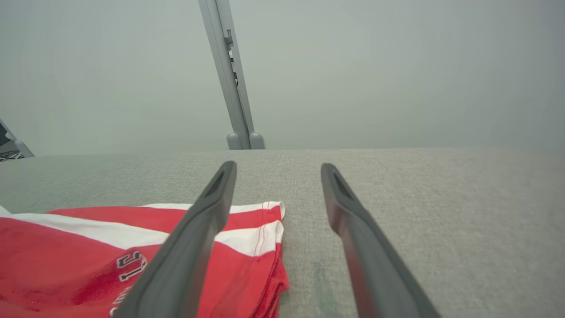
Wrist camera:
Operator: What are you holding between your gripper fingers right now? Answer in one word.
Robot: Nothing
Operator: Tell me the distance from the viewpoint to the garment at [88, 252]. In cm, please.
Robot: About 15.0 cm.
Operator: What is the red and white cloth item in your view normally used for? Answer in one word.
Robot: Wearing
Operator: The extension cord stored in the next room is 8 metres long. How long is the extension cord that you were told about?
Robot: The extension cord is 8 metres long.
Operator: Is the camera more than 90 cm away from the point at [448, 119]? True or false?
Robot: False.
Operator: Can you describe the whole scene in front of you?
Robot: A red and white garment with some lettering lies on a speckled grey surface, on the left side of the view. My two gripper fingers are open in the foreground. Behind the surface there are upright metal posts against a plain pale background.
